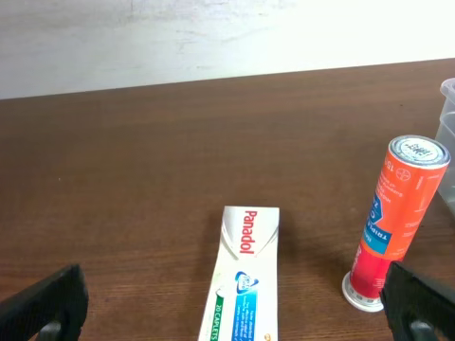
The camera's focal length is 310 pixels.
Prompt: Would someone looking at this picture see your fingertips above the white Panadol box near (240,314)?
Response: yes

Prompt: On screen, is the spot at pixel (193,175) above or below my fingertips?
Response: above

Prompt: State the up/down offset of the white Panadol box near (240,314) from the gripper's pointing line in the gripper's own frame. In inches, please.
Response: down by 4.1 in

